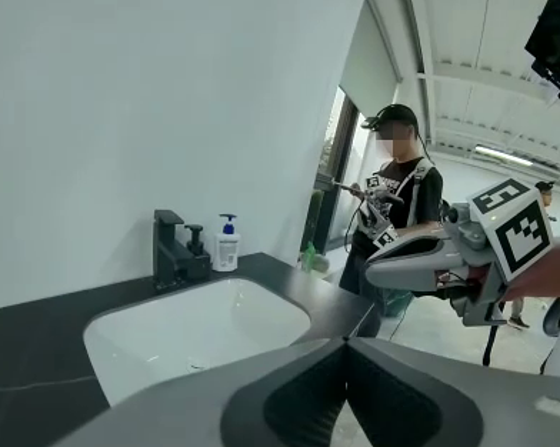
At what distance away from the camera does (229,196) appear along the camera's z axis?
2.304 feet

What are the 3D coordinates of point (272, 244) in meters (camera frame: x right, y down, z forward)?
(-0.034, 0.090, 0.929)

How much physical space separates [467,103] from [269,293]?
3.596m

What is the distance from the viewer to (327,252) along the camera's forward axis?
1905 millimetres

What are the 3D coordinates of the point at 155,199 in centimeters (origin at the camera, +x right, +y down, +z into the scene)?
(-31.2, -6.1, 53.7)

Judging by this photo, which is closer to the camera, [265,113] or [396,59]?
[265,113]

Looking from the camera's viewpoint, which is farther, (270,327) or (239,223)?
(239,223)

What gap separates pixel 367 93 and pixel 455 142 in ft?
9.136

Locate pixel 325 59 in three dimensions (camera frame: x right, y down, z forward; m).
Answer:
(0.150, -0.710, 0.801)

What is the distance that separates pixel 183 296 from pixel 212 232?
0.721 ft

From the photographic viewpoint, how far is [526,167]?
86.05 inches

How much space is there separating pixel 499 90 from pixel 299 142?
2636mm

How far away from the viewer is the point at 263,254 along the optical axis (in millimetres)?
822

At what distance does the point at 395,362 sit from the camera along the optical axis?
0.067m

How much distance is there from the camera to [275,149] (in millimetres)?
784

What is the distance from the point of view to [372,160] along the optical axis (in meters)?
2.711

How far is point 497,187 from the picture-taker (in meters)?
0.144

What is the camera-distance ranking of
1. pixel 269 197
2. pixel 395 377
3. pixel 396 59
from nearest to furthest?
1. pixel 395 377
2. pixel 269 197
3. pixel 396 59

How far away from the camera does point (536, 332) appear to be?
1156mm

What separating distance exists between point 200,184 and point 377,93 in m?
1.910

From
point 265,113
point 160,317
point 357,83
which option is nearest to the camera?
point 160,317

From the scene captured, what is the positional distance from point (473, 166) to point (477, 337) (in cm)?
309.4

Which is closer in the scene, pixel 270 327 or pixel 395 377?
pixel 395 377
